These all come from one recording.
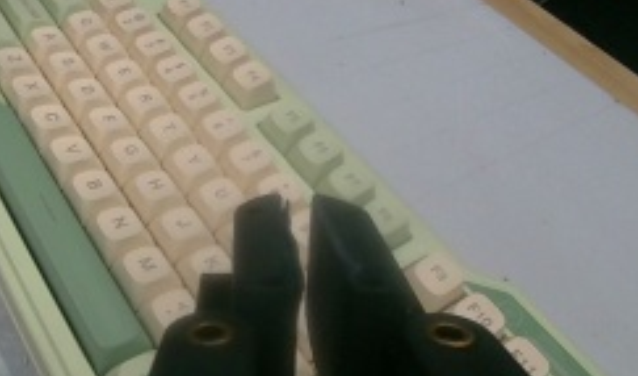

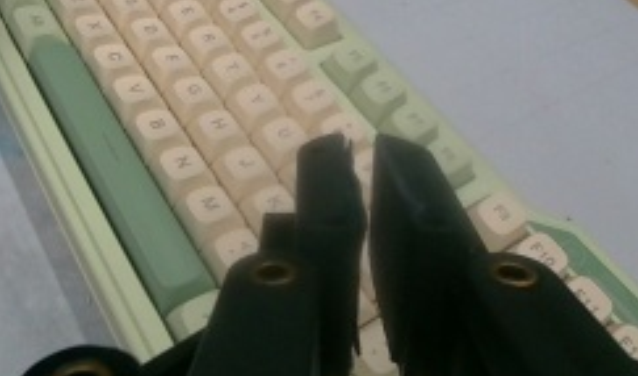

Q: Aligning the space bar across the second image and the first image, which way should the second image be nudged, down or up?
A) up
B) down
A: B
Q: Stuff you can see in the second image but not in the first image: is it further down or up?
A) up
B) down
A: B
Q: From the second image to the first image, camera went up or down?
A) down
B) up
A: B
